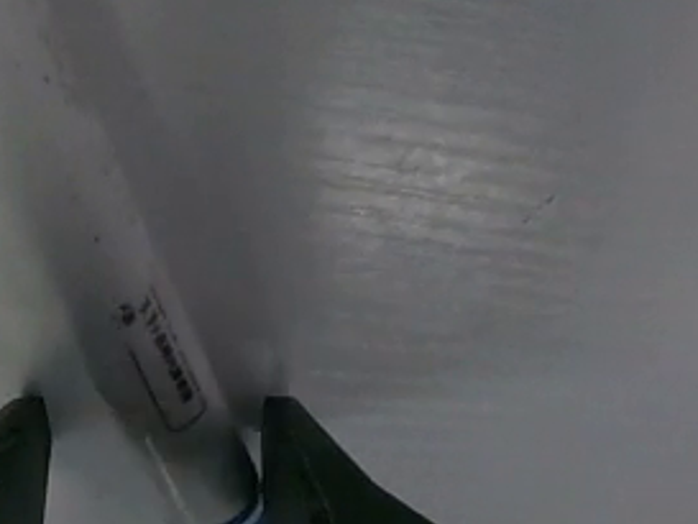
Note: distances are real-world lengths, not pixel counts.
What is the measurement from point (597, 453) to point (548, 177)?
53 mm

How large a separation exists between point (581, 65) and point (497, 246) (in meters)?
0.026

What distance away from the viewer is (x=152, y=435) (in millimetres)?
130

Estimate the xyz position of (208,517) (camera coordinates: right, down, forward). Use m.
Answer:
(-0.020, 0.036, 0.141)

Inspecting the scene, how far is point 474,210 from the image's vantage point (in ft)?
0.442

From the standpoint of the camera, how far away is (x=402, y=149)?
0.419ft

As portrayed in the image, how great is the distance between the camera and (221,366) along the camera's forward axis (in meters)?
0.141

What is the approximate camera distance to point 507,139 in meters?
0.129

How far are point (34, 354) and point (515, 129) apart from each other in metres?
0.070

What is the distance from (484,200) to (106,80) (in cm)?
5.1

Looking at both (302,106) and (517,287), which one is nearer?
(302,106)

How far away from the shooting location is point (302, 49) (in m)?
0.118

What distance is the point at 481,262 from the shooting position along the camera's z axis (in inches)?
5.49

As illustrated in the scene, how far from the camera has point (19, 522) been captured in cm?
12.2

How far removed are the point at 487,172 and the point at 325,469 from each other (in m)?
0.044

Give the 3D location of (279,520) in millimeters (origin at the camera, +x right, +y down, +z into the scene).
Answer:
(-8, 29, 111)

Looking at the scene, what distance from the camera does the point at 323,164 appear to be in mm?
127

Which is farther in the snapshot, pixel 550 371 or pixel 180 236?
pixel 550 371

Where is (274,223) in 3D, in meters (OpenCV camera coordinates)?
(-0.010, -0.005, 0.130)
